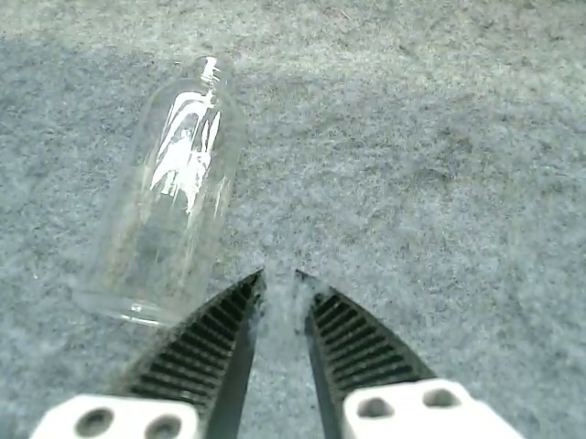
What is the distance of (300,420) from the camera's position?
0.489 feet

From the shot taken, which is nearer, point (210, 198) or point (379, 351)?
point (379, 351)

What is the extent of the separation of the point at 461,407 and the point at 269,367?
0.092 metres

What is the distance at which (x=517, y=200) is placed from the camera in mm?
191

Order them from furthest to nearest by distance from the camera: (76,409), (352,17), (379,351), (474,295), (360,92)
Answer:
(352,17) > (360,92) > (474,295) > (379,351) > (76,409)

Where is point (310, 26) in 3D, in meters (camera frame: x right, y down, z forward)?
(0.010, -0.104, 0.224)

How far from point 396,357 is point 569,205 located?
0.151m

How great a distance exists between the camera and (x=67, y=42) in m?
0.209

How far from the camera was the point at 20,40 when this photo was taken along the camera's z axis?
0.683ft

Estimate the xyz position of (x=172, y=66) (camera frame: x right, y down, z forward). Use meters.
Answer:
(-0.060, -0.076, 0.208)

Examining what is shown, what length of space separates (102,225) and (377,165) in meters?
0.124

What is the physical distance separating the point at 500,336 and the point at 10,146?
22.4 cm

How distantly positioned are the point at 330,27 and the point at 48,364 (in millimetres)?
205

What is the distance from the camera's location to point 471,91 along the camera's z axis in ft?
0.703

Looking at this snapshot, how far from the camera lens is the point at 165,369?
88 millimetres

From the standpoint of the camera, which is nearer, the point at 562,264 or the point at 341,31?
the point at 562,264

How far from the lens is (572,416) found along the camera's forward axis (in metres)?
0.156

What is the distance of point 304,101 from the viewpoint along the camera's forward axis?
0.671ft

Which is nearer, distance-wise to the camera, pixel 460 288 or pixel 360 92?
pixel 460 288

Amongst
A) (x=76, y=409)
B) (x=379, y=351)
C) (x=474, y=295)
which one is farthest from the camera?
(x=474, y=295)

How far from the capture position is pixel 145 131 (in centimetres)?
19.2

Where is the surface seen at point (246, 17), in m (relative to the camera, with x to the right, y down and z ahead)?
(-0.025, -0.108, 0.224)

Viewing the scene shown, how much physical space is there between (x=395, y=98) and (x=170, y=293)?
0.466 ft
